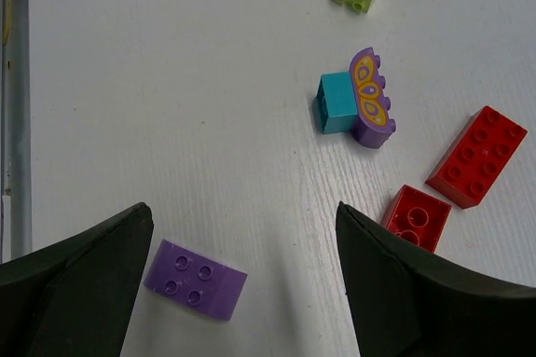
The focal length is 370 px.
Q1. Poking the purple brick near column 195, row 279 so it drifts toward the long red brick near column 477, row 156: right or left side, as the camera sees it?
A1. Left

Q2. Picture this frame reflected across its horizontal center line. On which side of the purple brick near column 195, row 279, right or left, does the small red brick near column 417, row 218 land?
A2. Right

